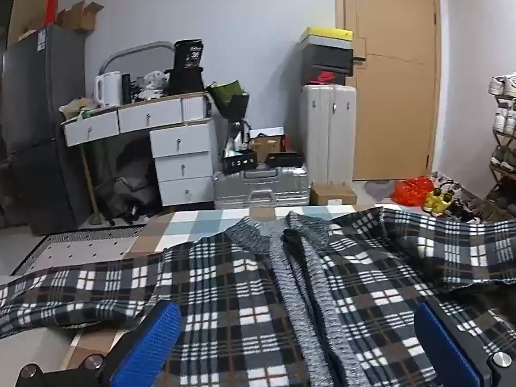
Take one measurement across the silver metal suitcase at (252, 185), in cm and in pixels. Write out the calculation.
True size ≈ 45.2 cm
Opposite edges: (214, 187), (309, 183)
Size in the image = √((309 - 214)² + (187 - 183)²) = 95 px
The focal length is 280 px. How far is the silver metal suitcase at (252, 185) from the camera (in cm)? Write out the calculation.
Distance from the camera = focal length × true size / size in the image = 280 × 45.2 / 95 = 133.2 cm
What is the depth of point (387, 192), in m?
1.919
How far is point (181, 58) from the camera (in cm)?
115.5
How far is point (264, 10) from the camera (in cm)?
140.4
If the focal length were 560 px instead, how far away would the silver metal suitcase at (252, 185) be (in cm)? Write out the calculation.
Distance from the camera = focal length × true size / size in the image = 560 × 45.2 / 95 = 266.4 cm
